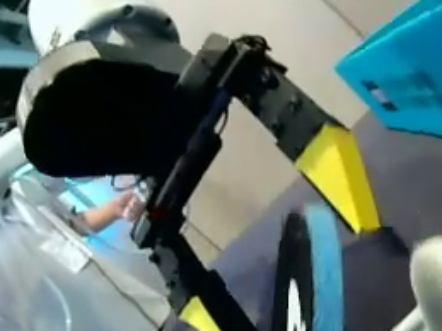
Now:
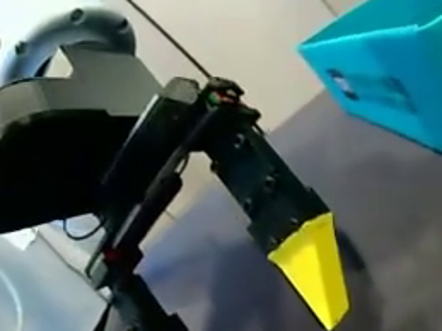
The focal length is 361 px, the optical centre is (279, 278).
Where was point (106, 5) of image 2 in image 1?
[152, 5]
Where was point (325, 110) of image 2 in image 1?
[368, 129]
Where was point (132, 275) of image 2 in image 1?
[175, 234]
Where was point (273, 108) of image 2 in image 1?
hidden
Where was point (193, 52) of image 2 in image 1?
hidden
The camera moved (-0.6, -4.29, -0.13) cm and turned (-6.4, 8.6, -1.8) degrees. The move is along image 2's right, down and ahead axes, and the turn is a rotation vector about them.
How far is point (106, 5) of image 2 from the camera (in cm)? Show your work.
Match in image 1: (152, 5)
Lens distortion: too large to triangulate
Estimated depth ≈ 14.1 cm
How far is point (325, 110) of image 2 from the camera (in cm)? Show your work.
Match in image 1: (368, 129)
Lens distortion: too large to triangulate
Estimated depth ≈ 63.2 cm
